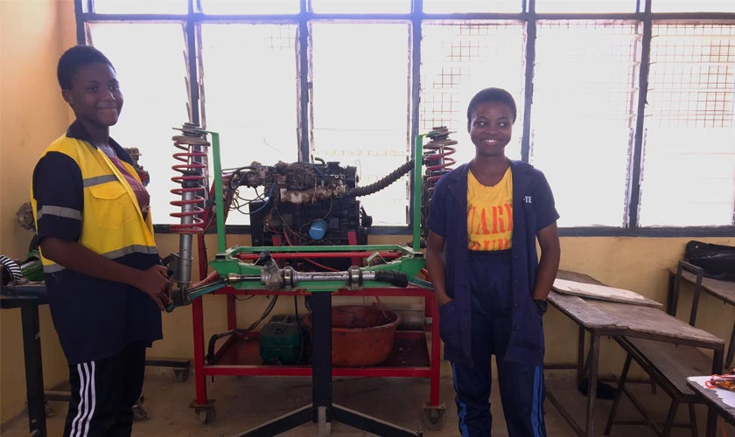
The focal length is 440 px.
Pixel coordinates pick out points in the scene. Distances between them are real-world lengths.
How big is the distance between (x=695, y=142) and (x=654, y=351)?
1.60 m

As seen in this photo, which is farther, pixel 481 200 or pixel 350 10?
pixel 350 10

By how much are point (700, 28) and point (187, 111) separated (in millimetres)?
3532

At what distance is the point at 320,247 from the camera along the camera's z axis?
2.21 meters

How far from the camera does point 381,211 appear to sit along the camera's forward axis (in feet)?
10.4

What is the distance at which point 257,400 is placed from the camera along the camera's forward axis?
284 cm

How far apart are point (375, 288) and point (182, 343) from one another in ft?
5.41

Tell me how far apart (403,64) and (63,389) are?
125 inches

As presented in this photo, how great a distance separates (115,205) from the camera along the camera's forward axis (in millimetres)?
1538

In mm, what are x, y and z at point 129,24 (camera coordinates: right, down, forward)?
(-1653, -1354, 3035)

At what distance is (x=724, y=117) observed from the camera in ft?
9.75

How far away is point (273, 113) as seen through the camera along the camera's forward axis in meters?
3.07

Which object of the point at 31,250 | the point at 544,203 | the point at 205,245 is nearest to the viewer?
the point at 544,203

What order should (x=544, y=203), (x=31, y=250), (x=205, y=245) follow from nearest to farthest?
(x=544, y=203), (x=31, y=250), (x=205, y=245)

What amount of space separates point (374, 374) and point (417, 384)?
27.2 inches

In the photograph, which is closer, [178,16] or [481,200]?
[481,200]

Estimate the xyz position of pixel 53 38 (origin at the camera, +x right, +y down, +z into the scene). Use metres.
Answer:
(-2.09, -1.20, 2.90)

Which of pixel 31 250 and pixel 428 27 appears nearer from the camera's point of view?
pixel 31 250

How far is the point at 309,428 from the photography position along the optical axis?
2502 millimetres

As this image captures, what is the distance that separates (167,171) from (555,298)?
266 cm

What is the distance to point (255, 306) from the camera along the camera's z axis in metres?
3.17

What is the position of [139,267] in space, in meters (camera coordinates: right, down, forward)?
(-0.86, 0.18, 1.66)

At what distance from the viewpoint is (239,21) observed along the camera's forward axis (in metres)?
2.98
